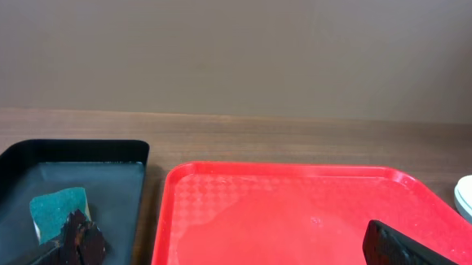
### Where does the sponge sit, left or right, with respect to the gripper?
left

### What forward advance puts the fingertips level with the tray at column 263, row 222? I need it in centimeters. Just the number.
18.6

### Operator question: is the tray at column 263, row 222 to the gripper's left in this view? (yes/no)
no

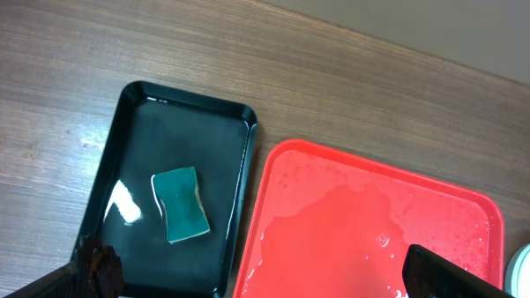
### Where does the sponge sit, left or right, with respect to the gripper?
left

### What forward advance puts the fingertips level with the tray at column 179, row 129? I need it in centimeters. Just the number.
32.1

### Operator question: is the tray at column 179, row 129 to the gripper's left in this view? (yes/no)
yes

